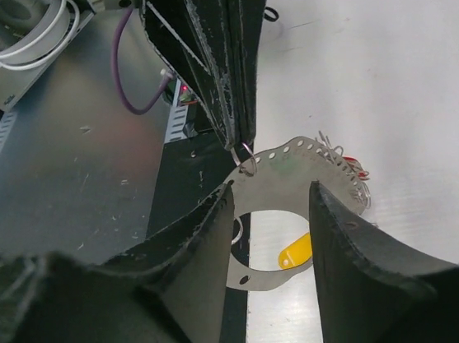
the yellow tag observed depth	31.7cm
the yellow tag horizontal side vs hand	Right
